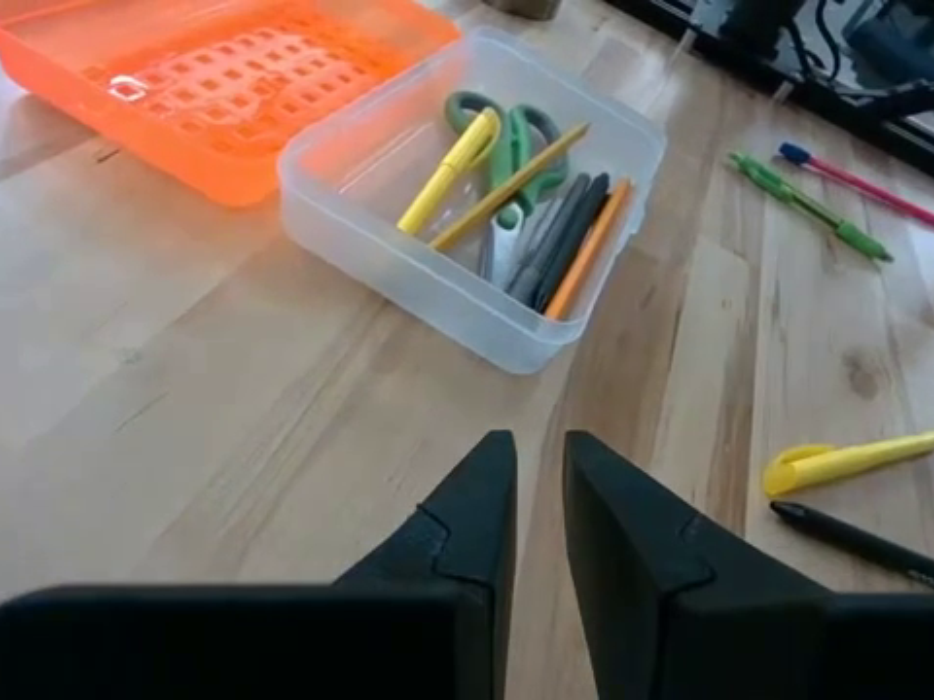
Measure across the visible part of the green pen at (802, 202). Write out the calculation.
Physical size ≈ 14.0 cm
Edge pixels: (730, 155), (890, 261)
Size in the image = √((890 − 730)² + (261 − 155)²) = 192 px
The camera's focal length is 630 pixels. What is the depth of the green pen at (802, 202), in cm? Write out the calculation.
Depth = focal length × physical size ÷ size in the image = 630 × 14.0 ÷ 192 = 45.9 cm
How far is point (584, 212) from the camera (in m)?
0.335
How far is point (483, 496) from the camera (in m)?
0.079
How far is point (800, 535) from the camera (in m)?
0.253
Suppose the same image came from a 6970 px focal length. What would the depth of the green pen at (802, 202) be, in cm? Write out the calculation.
Depth = focal length × physical size ÷ size in the image = 6970 × 14.0 ÷ 192 = 508.2 cm
